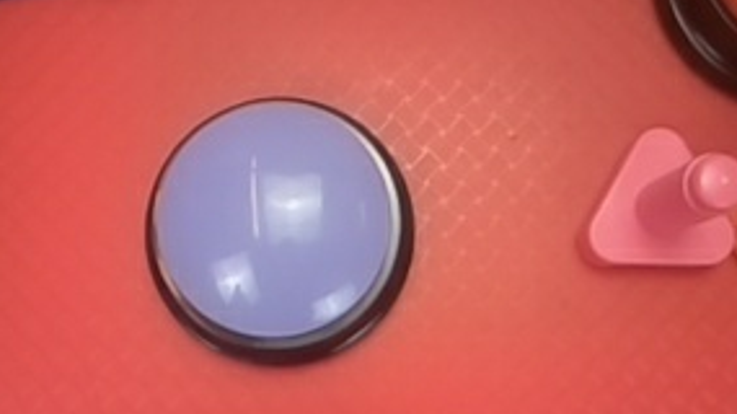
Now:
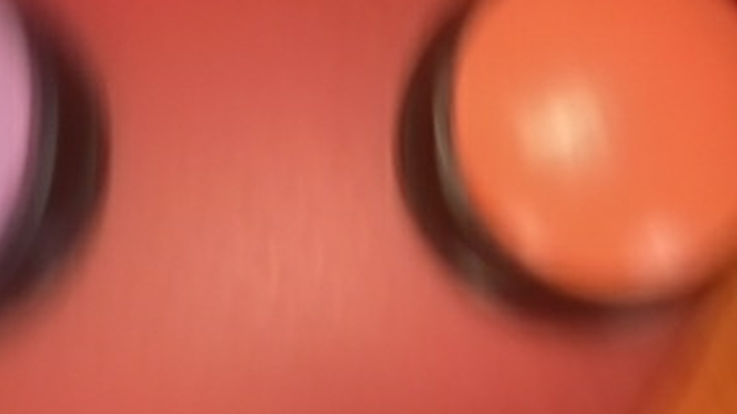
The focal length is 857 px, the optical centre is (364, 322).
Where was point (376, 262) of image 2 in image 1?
[621, 6]
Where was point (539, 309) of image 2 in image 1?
[721, 65]
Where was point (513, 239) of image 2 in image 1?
out of view
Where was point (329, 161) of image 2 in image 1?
out of view
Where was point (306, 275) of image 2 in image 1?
out of view
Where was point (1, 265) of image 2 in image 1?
out of view
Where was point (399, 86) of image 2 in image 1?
out of view
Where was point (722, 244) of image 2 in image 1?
out of view
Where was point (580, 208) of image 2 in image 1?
out of view
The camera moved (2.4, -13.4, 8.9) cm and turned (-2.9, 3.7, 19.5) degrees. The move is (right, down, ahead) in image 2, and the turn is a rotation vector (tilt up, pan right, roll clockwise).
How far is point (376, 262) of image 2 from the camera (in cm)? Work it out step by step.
Match in image 1: (621, 6)
Lens distortion: small
Without the rotation = (621, 6) rotated by (2.9, -3.7, -19.5) degrees = (440, -99)
Shift in y = -99 − 262 = -361 px
Pixels from centre = -99 − 322 = -421 px
Depth = (focal length × move down − pixels from centre × move ahead) / shift = (857 × (-13.4) − (-421) × 8.9) / (-361) = (-11483.8 − (-3746.9)) / (-361) = -7736.9 / (-361) = 21.4 cm
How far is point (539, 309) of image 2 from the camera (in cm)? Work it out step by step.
Match in image 1: (721, 65)
Lens distortion: small
Without the rotation = (721, 65) rotated by (2.9, -3.7, -19.5) degrees = (553, -72)
Shift in y = -72 − 309 = -381 px
Pixels from centre = -72 − 322 = -394 px
Depth = (focal length × move down − pixels from centre × move ahead) / shift = (857 × (-13.4) − (-394) × 8.9) / (-381) = (-11483.8 − (-3506.6)) / (-381) = -7977.2 / (-381) = 20.9 cm
